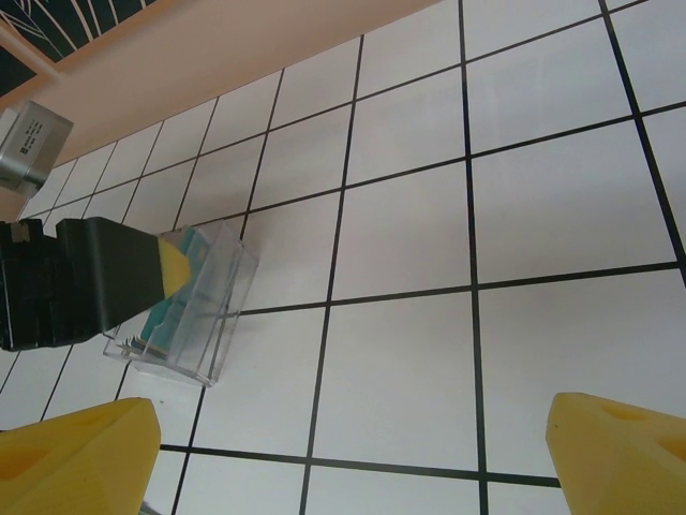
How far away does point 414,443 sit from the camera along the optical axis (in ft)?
0.737

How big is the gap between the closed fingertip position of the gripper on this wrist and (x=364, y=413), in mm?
162

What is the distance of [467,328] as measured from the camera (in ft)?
0.788

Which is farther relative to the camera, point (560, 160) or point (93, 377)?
point (93, 377)

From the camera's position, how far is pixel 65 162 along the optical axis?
68.2 centimetres

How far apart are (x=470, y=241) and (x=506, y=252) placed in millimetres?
24

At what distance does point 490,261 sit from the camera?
0.828 feet

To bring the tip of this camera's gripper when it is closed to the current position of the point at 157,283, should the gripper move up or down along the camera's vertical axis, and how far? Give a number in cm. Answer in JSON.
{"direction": "up", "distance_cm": 2.2}

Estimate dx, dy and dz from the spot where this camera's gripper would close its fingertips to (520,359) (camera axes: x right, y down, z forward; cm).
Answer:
(9.0, 1.6, 12.6)

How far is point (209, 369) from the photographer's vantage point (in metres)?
0.310

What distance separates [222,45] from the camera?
0.487 m

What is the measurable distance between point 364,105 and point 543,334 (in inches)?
9.92

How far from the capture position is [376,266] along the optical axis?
0.953 feet

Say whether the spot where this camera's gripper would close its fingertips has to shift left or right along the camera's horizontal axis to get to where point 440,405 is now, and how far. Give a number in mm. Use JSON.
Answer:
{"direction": "right", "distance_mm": 51}

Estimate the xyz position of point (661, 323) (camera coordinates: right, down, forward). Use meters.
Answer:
(0.150, 0.029, 0.197)

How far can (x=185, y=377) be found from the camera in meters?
0.302

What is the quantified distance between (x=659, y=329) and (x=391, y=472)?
149 mm

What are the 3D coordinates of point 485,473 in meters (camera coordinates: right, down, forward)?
(0.069, 0.102, 0.203)

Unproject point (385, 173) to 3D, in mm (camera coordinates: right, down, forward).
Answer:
(33, -68, 327)

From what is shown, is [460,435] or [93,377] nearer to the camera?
[460,435]

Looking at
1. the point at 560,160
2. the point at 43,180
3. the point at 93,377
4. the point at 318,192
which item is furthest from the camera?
the point at 93,377

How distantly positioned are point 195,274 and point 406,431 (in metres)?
0.182

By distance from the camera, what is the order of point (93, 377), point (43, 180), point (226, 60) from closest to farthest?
point (43, 180) → point (93, 377) → point (226, 60)

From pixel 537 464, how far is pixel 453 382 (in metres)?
0.054

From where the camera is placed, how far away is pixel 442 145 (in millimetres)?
313

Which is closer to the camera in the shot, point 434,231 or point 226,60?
point 434,231

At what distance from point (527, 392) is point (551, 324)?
0.038 meters
